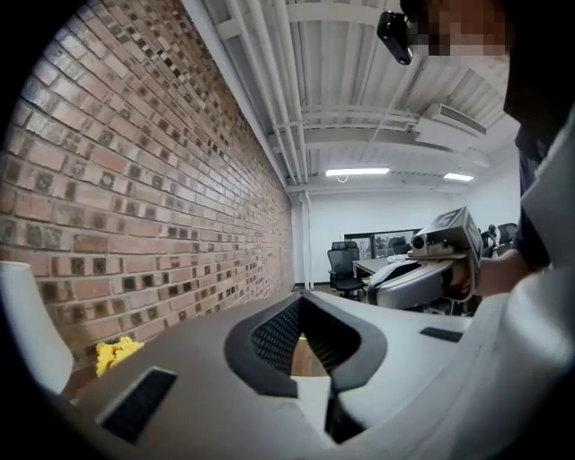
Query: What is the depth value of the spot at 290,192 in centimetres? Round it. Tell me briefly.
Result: Approximately 319 centimetres.
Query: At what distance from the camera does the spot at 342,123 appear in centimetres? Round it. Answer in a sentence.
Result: I'd say 167 centimetres.
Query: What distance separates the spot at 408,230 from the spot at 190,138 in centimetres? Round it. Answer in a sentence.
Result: The distance is about 439 centimetres.
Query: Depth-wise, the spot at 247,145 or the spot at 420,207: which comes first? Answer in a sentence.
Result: It looks like the spot at 247,145 is nearer.
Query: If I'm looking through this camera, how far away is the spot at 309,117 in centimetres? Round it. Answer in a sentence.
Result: I'd say 148 centimetres.
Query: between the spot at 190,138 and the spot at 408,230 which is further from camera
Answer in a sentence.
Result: The spot at 408,230 is the more distant one.
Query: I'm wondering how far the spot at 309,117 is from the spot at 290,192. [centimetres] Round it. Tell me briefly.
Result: About 185 centimetres, straight-line.
